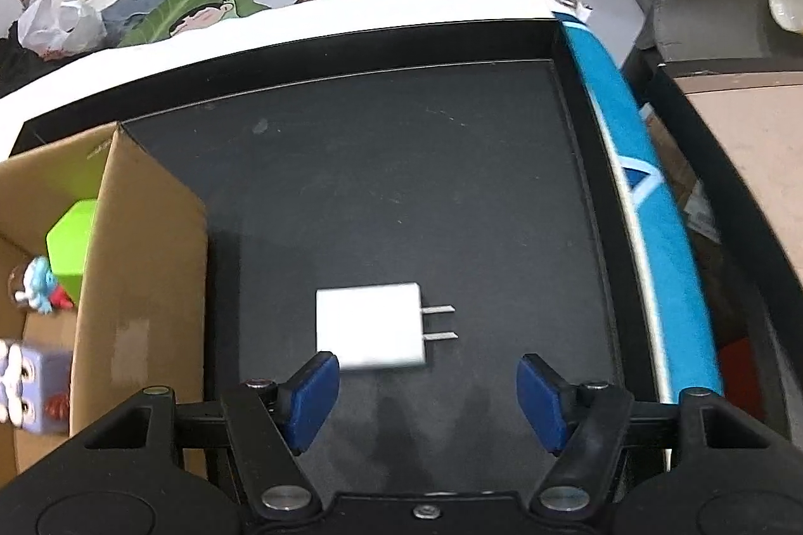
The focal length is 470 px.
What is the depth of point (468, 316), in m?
0.23
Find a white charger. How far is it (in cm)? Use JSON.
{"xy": [372, 326], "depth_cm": 20.7}
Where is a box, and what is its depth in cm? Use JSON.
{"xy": [133, 332], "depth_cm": 15.5}
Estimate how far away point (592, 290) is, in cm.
22.7
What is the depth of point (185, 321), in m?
0.19
